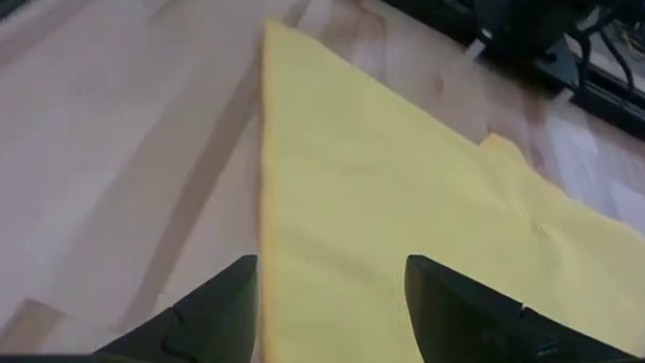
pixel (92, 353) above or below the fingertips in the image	below
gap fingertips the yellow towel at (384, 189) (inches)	6
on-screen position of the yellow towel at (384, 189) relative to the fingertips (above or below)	above
